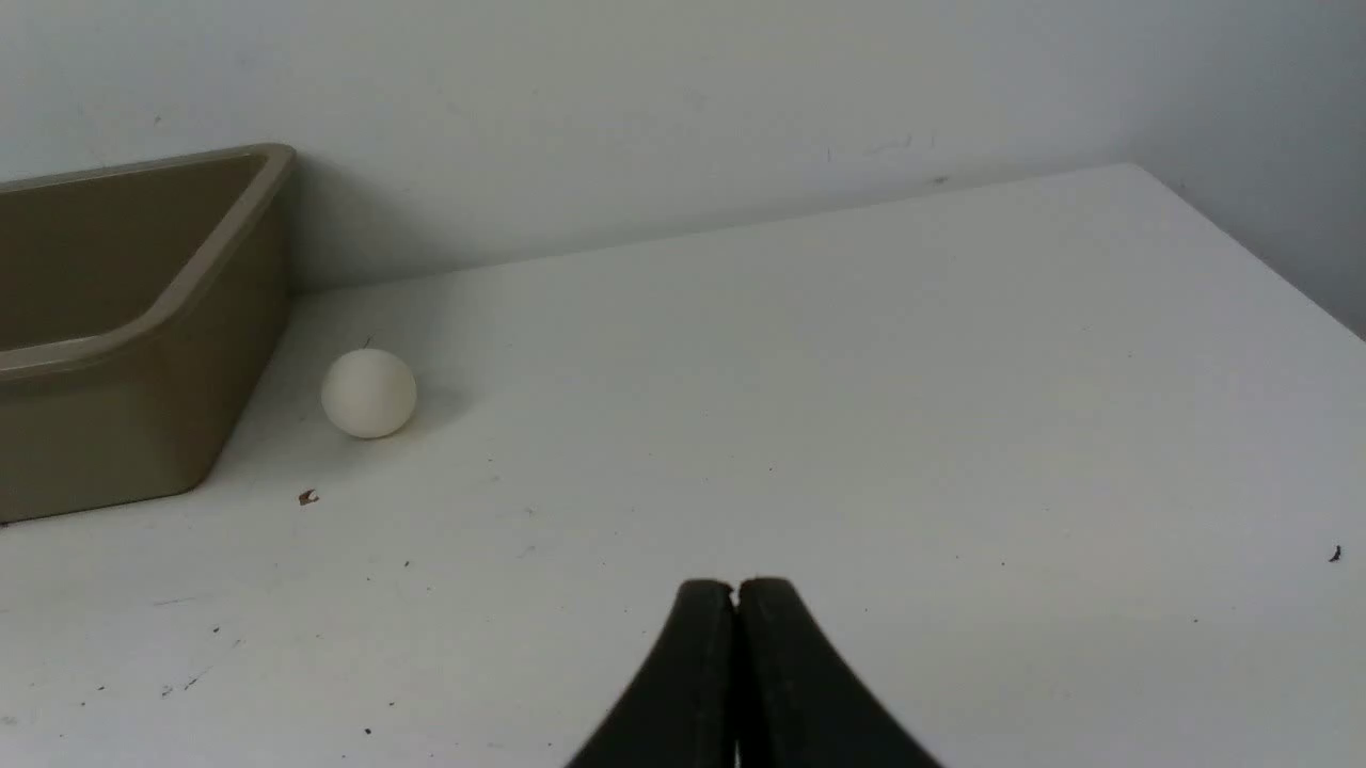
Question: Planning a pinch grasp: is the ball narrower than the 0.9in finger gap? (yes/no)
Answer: No.

